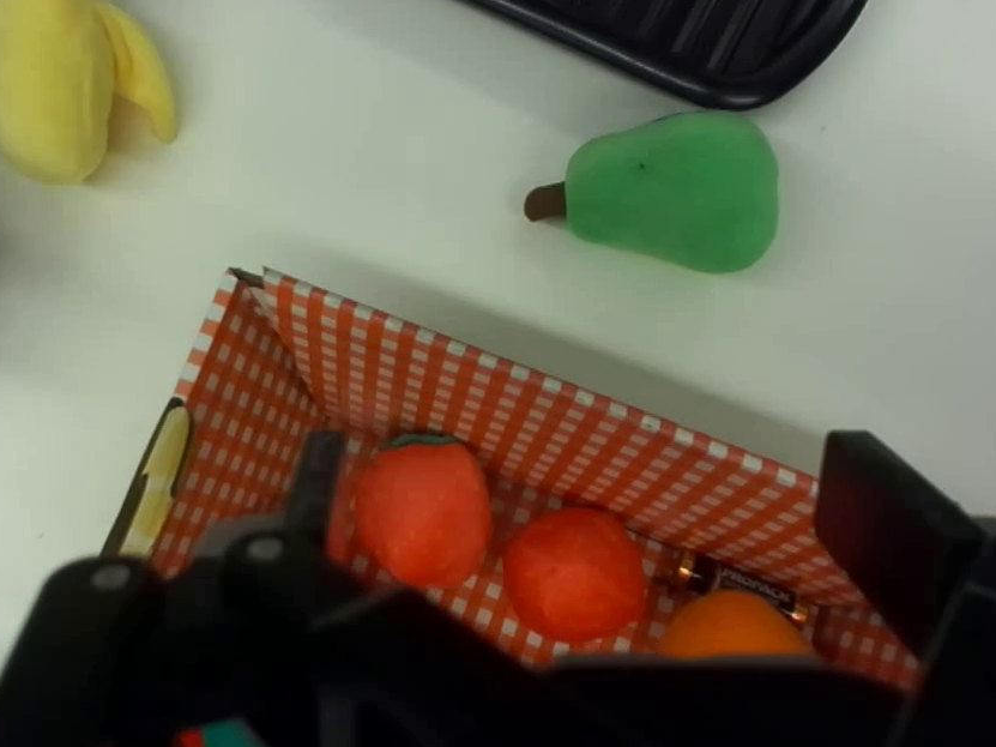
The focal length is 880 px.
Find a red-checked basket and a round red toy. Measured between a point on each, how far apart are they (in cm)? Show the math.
Red-checked basket: pixel (307, 361), depth ≈ 31.5 cm
Round red toy: pixel (574, 574), depth ≈ 30.0 cm
Difference across the image ≈ 11.8 cm
Depth difference = 31.5 − 30.0 = 1.5 cm
Distance = √(difference across the image² + depth difference²) = √(11.8² + 1.5²) = 11.9 cm
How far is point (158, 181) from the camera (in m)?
0.41
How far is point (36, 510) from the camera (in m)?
0.37
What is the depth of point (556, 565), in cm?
30.2
